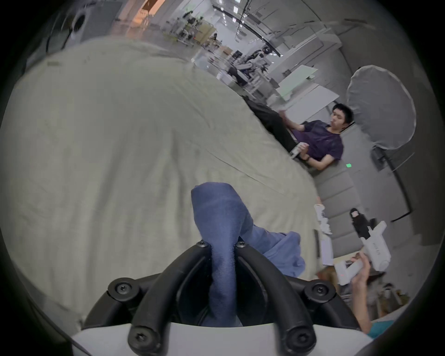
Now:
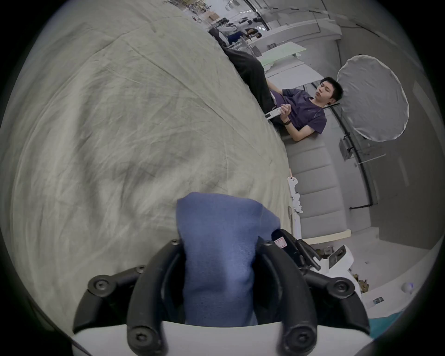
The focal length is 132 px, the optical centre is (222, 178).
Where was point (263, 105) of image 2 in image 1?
[287, 146]
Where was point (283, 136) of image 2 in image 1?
[310, 168]
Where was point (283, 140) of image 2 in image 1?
[309, 171]
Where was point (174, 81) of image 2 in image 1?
[232, 169]
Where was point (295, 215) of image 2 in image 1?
[324, 237]
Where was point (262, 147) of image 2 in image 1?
[286, 188]
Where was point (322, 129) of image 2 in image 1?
[340, 155]
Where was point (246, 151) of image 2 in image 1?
[272, 196]
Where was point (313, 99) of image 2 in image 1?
[330, 127]
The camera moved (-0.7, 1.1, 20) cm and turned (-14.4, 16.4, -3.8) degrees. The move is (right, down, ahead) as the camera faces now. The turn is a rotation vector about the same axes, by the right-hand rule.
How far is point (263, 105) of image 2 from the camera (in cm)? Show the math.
In image 1: (287, 146)
Lens distortion: too large to triangulate
Depth by eye ≈ 69.3 cm
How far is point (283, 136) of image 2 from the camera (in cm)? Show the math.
In image 1: (310, 168)
Lens distortion: too large to triangulate
Depth by eye ≈ 100.7 cm
